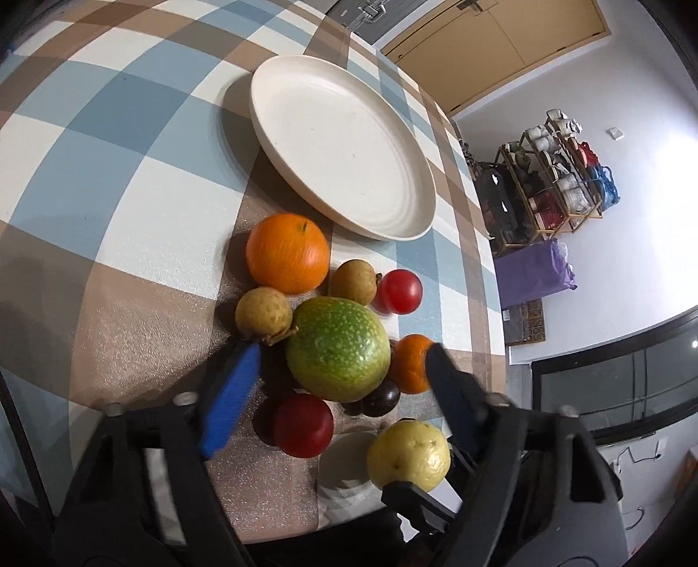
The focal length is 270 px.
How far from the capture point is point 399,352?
16.2 centimetres

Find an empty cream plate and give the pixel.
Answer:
(279, 148)

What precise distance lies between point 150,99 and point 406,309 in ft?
0.750

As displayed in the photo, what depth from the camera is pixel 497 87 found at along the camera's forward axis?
1719 millimetres

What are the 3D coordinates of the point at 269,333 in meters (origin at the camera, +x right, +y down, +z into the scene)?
(-0.030, 0.024, 0.107)

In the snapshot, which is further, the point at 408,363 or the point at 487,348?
the point at 487,348

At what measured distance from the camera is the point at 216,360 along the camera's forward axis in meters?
0.111

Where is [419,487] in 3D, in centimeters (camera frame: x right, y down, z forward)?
(3.7, 10.3, 9.4)

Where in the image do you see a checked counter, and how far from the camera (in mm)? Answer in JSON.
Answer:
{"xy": [131, 183], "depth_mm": 102}

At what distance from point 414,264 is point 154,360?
0.211m

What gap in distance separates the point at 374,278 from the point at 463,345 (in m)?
0.168

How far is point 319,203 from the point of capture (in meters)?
0.149

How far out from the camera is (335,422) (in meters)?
0.140

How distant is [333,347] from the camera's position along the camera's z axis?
0.105 meters

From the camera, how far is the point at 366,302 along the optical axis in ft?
0.515

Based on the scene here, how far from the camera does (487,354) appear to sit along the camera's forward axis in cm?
29.7

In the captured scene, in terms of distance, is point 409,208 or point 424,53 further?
point 424,53

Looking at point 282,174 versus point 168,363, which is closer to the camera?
point 168,363

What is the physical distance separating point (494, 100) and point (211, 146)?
277.2cm
